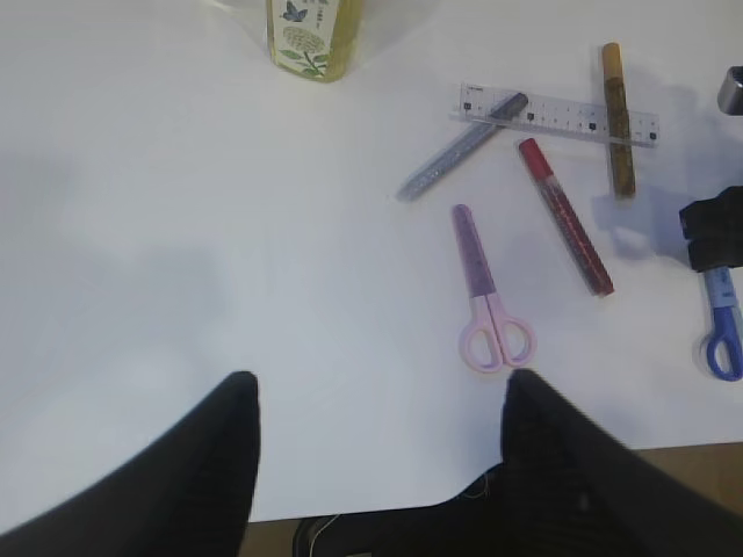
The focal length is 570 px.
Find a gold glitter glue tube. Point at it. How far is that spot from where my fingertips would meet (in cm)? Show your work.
Where the fingertips would meet: pixel (382, 409), depth ≈ 12.0 cm
Gold glitter glue tube: pixel (617, 115), depth ≈ 44.7 cm
Ahead = object depth − fingertip depth = 44.7 − 12.0 = 32.7 cm
Right of the fingertips ≈ 18.8 cm
Down from the fingertips ≈ -14.4 cm
Distance = √(ahead² + right² + down²) = √(32.7² + 18.8² + (-14.4)²) = 40.4 cm
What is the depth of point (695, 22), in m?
0.491
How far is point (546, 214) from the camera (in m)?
0.432
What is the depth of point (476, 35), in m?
0.457
